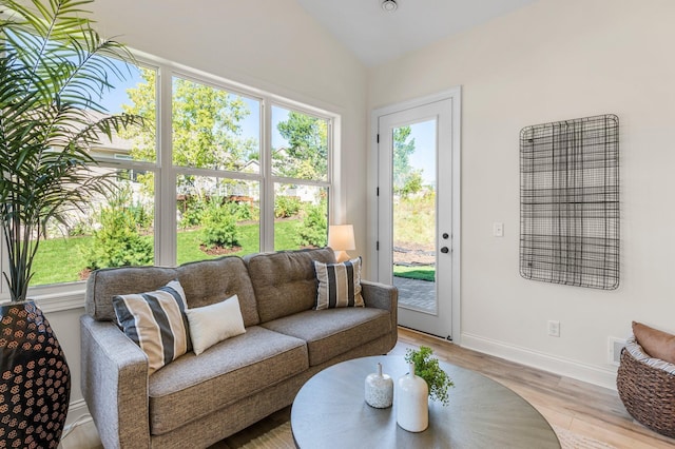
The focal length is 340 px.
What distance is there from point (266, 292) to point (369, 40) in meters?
2.76

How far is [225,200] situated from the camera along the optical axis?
112 inches

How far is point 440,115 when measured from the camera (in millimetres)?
3344

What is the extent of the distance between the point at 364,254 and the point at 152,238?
2.28 meters

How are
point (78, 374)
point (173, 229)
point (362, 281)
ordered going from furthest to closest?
1. point (362, 281)
2. point (173, 229)
3. point (78, 374)

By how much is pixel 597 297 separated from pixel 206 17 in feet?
11.8

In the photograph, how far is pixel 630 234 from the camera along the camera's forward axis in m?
2.38

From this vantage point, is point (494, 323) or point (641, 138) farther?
point (494, 323)

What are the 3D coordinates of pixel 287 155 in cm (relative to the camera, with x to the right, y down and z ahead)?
(-49, -68, 335)

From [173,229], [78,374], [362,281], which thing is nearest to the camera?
[78,374]

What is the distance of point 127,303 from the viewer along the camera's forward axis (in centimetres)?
174

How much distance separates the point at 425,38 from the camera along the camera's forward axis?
335 centimetres

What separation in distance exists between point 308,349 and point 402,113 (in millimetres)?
2649

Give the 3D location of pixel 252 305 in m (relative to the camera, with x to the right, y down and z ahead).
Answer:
(-0.60, 0.57, 2.42)

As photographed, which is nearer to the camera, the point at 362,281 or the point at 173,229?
the point at 173,229

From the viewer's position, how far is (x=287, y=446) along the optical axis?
1817mm

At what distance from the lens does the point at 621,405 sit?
7.27ft

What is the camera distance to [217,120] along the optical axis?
2787 mm

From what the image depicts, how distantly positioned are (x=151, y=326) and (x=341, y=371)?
982 millimetres

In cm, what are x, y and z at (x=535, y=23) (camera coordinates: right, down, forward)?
(161, -164, 278)

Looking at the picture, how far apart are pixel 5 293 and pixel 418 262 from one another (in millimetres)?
3148

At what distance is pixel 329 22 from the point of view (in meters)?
3.42

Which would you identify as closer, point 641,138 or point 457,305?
point 641,138
